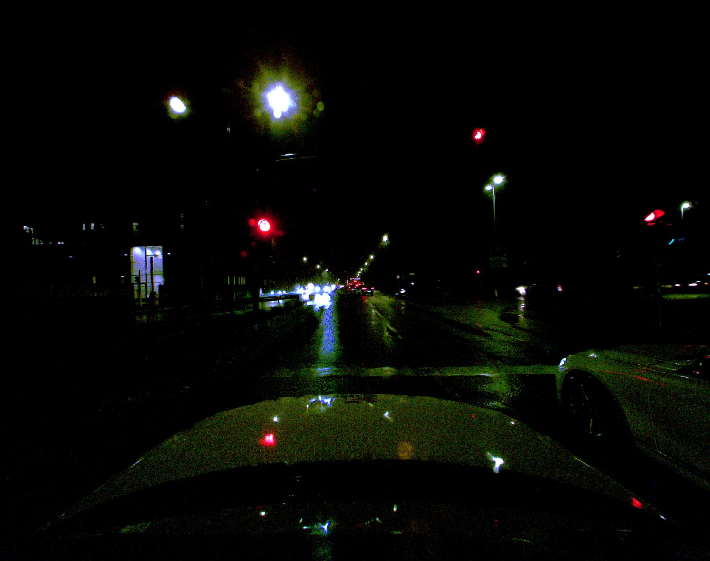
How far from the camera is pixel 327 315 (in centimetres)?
1457

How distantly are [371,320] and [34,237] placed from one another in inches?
417

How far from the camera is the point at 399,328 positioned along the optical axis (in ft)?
33.1

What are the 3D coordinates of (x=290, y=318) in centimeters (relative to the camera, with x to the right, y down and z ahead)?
(-259, 149, 1140)

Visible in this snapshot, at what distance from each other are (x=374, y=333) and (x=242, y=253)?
5989 centimetres

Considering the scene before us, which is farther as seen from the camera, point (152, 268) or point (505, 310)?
point (152, 268)

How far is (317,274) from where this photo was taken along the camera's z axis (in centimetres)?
4207

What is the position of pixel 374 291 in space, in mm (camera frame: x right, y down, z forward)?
(2750, 1555, 41291)

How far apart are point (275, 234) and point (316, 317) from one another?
5906mm

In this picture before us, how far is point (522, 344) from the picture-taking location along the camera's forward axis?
7.13 metres

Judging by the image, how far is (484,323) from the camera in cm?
1081

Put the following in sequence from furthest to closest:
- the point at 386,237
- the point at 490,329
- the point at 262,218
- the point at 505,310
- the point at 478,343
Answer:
1. the point at 386,237
2. the point at 505,310
3. the point at 490,329
4. the point at 262,218
5. the point at 478,343

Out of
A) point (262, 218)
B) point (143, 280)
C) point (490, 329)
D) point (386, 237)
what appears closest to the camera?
point (262, 218)

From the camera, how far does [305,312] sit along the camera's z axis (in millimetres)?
14137

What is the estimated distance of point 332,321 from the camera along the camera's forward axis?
40.4 feet

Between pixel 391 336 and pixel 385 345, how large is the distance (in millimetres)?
1264

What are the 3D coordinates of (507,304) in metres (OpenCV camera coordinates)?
(9.63, 1.54, 18.49)

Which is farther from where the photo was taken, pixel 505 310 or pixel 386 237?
pixel 386 237

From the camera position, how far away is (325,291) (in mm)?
42273

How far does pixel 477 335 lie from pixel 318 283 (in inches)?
1369

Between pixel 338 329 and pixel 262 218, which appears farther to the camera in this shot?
pixel 338 329

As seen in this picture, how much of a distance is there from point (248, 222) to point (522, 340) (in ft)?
27.4

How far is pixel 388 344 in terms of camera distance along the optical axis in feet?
24.7
